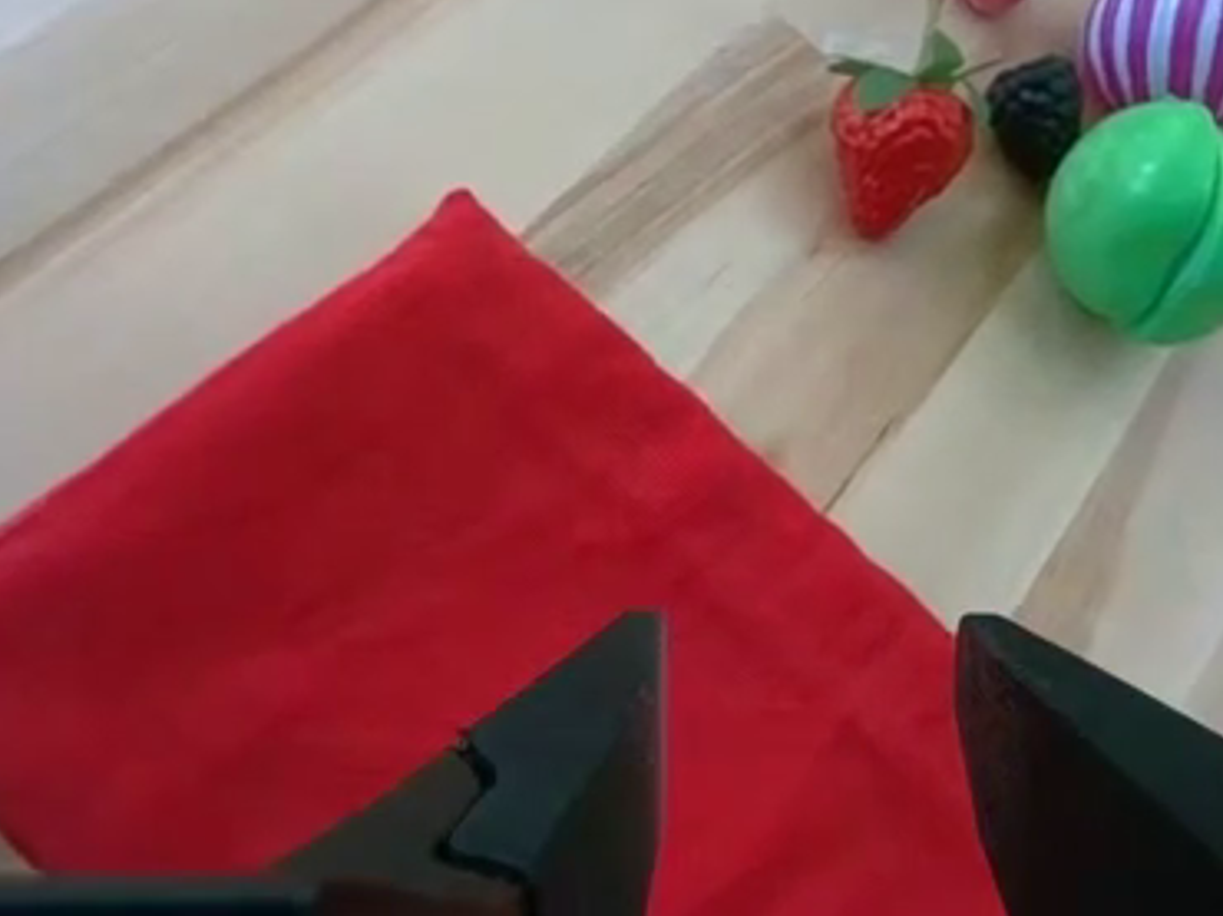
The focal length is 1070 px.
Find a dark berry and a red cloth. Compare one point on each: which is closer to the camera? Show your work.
Dark berry: at (1039, 104), depth: about 27.2 cm
Red cloth: at (378, 593), depth: about 18.8 cm
Depths: 18.8 < 27.2
Closer to the camera: red cloth
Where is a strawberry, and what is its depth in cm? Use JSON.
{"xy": [900, 147], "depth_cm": 24.3}
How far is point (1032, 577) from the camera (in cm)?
24.9
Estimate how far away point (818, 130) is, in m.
0.263
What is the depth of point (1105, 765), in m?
0.073
